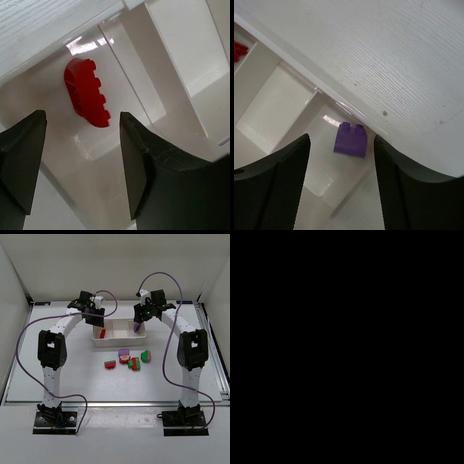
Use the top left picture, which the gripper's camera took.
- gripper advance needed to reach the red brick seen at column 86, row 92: 4.3 centimeters.
